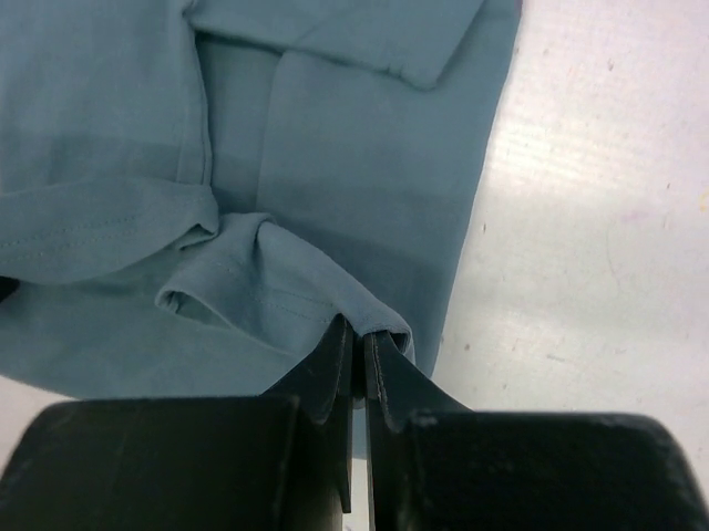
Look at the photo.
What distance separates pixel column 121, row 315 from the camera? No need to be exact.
~22 cm
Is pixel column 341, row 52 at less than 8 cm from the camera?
no
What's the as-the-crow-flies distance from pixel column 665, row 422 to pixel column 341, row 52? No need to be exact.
~26 cm
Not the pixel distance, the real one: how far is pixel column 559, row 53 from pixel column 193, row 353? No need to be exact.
~23 cm
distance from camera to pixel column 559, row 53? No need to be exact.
~20 cm
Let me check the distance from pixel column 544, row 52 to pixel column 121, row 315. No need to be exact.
~24 cm
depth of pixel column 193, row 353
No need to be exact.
~21 cm
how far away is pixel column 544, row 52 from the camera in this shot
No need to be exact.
~20 cm
